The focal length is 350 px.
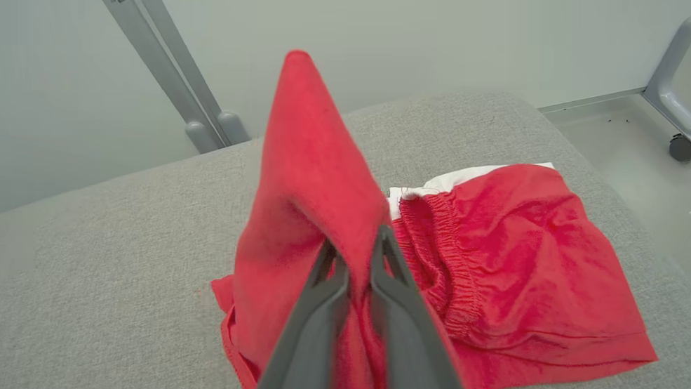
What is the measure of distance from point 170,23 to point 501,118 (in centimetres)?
51.0

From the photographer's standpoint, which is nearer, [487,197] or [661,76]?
[487,197]

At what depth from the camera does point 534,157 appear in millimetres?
348

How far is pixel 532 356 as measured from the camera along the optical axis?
0.21m

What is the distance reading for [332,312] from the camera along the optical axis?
0.07 meters

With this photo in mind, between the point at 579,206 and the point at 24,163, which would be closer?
the point at 579,206

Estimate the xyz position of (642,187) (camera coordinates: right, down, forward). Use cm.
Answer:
(61.4, -1.5, 69.9)

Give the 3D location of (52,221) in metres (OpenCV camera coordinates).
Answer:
(-0.337, 0.031, 0.388)

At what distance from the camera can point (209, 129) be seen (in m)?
0.70

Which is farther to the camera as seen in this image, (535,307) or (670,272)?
(670,272)

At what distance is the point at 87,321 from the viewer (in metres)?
0.29

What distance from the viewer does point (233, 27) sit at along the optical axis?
1.852 ft

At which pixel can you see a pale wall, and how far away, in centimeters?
[424, 17], 59.8 centimeters

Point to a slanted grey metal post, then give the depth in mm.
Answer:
(158, 53), 572 mm

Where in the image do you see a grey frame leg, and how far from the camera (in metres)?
(666, 90), 0.752 metres

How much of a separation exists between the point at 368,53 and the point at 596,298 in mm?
538

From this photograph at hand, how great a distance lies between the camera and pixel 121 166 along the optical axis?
716mm

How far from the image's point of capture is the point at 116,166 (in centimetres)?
71.4

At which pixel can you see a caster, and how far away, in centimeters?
(683, 144), 70.8 centimeters

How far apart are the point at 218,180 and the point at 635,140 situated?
895 millimetres

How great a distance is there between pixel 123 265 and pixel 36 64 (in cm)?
45.2
